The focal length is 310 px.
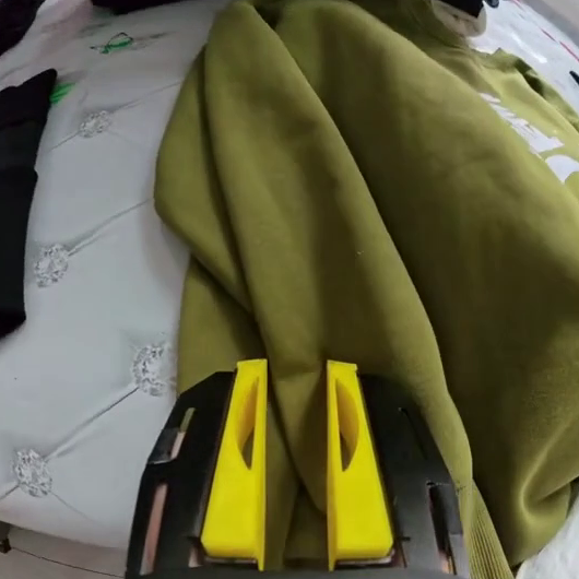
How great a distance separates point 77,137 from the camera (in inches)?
10.87

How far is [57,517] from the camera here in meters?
0.163

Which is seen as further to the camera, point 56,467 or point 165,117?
point 165,117

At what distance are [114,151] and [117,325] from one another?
0.182 meters

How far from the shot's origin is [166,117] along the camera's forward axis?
295mm

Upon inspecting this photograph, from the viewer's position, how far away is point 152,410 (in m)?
0.198

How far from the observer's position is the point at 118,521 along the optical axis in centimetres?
17.0

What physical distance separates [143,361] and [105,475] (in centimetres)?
9.3

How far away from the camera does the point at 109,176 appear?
0.264 m

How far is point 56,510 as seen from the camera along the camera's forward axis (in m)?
0.163

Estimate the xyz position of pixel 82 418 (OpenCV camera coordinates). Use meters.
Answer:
(-0.159, 0.088, 0.188)

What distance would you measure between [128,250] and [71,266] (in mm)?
54

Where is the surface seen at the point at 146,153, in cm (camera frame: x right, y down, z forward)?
(-13.7, -13.8, 27.5)

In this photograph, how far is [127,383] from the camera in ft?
0.665

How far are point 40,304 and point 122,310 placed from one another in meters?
0.083

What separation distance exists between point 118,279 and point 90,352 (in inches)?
2.45

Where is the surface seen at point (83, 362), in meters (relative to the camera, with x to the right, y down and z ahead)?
(-0.161, 0.048, 0.204)

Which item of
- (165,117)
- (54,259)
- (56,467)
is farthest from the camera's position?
(165,117)

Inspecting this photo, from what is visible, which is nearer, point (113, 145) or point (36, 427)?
point (36, 427)

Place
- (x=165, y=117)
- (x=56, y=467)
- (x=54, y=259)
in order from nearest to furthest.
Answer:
(x=56, y=467) < (x=54, y=259) < (x=165, y=117)

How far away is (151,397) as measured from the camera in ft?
0.662

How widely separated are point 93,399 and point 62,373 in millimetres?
36

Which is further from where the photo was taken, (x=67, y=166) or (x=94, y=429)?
(x=67, y=166)
